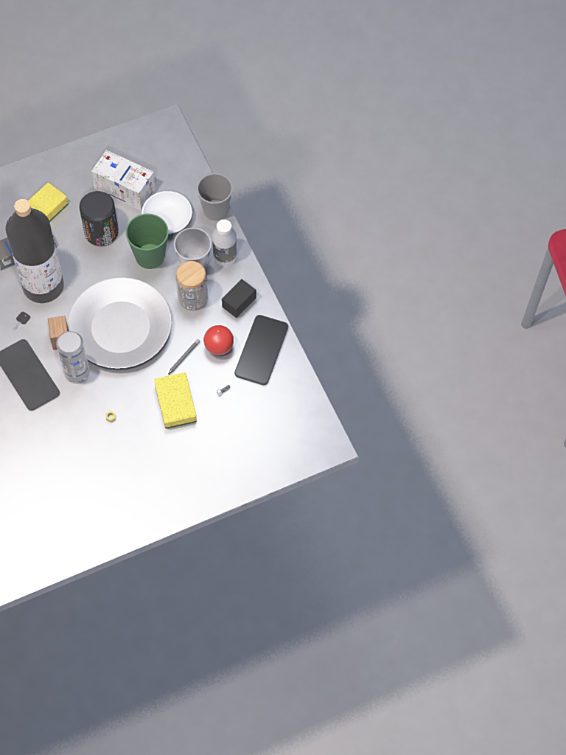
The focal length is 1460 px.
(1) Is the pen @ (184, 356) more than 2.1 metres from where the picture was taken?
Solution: Yep
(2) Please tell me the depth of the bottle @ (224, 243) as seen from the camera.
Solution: In camera coordinates, the bottle @ (224, 243) has a depth of 3.04 metres.
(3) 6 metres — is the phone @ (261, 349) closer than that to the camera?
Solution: Yep
